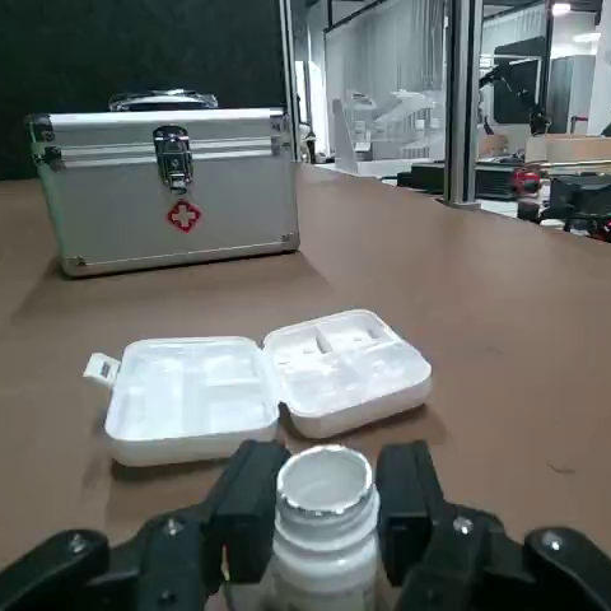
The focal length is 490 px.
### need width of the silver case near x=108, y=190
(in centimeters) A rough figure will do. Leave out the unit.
24

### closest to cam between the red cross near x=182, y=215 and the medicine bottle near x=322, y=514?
medicine bottle

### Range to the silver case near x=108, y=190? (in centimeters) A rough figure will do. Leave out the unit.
48

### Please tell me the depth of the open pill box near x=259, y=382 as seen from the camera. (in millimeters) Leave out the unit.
264

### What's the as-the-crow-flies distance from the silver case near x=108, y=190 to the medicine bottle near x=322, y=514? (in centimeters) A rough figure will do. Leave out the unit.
47

